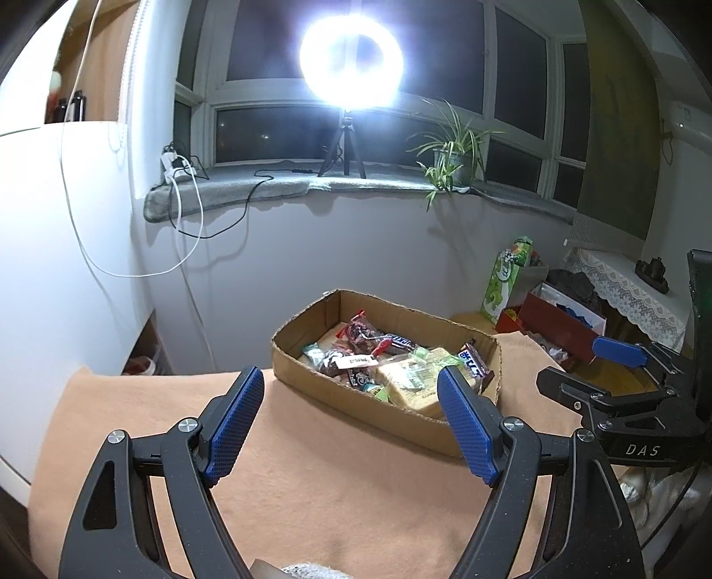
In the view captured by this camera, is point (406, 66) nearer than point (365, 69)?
No

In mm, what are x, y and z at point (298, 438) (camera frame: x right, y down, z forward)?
(-56, 152, 261)

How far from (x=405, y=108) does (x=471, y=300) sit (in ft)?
3.467

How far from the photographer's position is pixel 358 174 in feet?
2.247

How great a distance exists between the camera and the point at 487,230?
2.610 feet

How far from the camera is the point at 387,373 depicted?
0.306 meters

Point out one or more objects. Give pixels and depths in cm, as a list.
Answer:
- tan-covered table (311, 480): 22.0 cm
- yellow cake pack (414, 382): 29.5 cm
- shallow cardboard box (311, 387): 29.2 cm

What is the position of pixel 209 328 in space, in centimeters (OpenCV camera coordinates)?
(-41.5, 9.4, 72.3)

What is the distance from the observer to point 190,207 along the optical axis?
1.781 feet

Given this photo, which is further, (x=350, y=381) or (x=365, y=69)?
(x=365, y=69)

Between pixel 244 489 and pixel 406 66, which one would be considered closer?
pixel 244 489

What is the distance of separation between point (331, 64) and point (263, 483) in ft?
2.725

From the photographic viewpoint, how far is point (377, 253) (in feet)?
2.428

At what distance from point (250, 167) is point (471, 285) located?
3.347 feet

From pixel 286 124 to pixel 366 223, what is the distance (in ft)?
2.898

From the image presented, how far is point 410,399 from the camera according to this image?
10.78 inches

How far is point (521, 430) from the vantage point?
69 mm

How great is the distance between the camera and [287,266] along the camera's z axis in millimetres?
695
